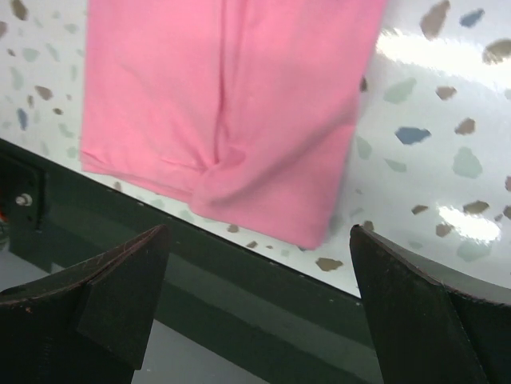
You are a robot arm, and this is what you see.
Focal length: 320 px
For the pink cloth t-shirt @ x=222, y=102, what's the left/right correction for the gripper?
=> Left: 1.1 in
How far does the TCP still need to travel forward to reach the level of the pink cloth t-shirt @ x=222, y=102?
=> 4.9 in
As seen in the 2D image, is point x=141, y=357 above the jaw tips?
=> No
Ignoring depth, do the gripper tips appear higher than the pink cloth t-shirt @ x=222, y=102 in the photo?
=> No
